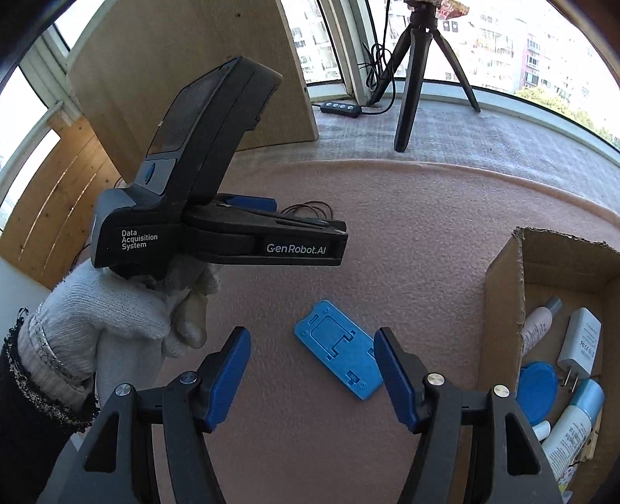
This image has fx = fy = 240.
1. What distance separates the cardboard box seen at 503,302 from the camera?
11.0 centimetres
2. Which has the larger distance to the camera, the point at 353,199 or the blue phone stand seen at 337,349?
The point at 353,199
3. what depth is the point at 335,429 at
14.2 centimetres
